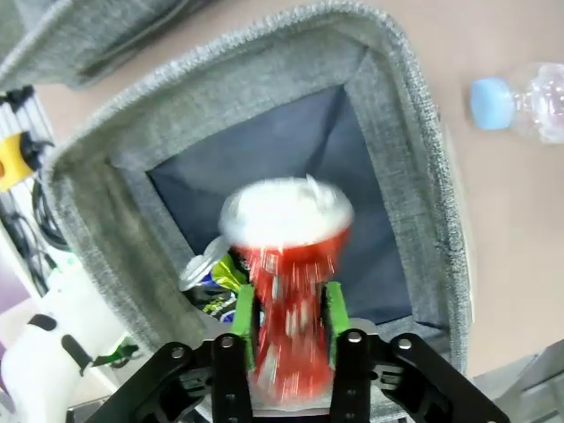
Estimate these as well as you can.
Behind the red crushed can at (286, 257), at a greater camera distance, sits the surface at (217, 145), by 8.0 centimeters.
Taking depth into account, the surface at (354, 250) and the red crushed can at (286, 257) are 11.2 centimeters apart.
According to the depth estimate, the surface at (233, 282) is 21.4 centimeters from the camera.
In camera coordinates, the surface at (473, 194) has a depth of 21.7 centimeters.
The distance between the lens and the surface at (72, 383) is 36.0 centimeters.
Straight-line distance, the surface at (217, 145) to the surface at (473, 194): 19.4 centimeters.
